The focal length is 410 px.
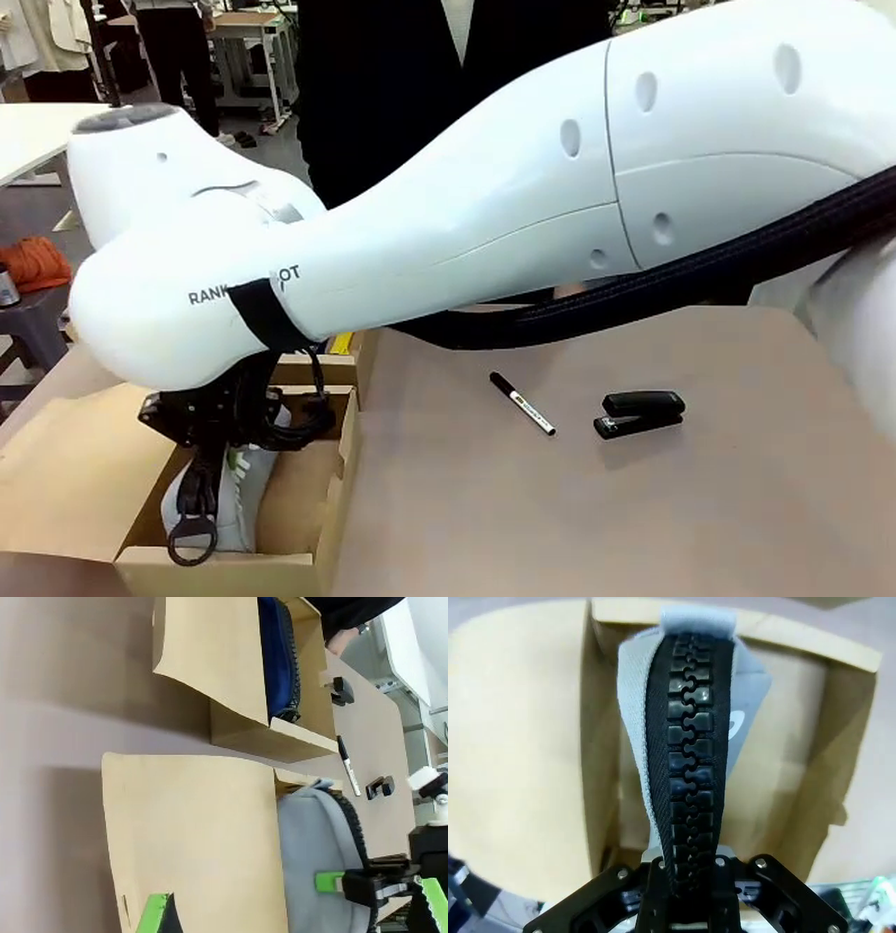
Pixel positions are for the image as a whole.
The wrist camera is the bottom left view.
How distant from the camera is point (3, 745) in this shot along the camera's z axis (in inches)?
12.12

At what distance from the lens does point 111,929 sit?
1.149 ft

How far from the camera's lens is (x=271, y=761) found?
596mm

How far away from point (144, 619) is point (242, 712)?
16.6 centimetres

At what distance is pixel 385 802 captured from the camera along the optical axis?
93.3 cm

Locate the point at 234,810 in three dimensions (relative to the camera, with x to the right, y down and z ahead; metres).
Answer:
(0.009, 0.042, 0.380)

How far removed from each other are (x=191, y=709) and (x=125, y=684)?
96 millimetres

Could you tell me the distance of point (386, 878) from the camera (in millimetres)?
373

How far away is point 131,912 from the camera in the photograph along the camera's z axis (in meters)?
0.285

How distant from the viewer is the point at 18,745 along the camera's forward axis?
0.318 meters

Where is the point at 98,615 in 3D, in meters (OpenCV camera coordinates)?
(-0.134, -0.157, 0.401)

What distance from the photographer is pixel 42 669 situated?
0.345m

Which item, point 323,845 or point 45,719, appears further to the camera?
point 323,845

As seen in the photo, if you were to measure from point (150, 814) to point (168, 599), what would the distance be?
0.580ft

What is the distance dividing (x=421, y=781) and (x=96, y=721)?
0.337 metres

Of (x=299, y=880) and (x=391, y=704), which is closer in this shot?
(x=299, y=880)

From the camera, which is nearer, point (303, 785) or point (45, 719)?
point (45, 719)

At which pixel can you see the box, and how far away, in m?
[194,876], 0.330 m
